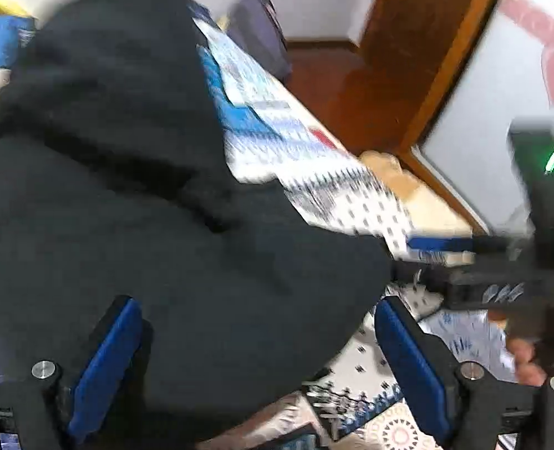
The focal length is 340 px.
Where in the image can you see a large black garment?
(158, 208)

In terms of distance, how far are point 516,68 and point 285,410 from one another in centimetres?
117.0

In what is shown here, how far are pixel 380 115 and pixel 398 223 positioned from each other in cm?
132.0

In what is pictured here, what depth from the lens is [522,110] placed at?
86.5 cm

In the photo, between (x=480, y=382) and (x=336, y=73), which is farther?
(x=336, y=73)

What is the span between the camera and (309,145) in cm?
48.3

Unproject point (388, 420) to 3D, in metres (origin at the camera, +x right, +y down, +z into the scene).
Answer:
(0.087, 0.150, 0.220)

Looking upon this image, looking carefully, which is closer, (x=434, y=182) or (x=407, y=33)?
(x=434, y=182)

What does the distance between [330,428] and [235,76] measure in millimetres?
553

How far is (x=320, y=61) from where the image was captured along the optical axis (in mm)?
1765

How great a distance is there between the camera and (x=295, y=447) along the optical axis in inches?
7.71

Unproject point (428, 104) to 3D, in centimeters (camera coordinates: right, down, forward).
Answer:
(57.5, -44.4, 112.9)

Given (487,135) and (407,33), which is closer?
(487,135)

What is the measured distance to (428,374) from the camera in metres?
0.074

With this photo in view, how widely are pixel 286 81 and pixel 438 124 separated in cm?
72.1

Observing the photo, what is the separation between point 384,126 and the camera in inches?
60.06

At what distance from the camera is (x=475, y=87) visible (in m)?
0.980

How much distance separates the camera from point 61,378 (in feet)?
0.213
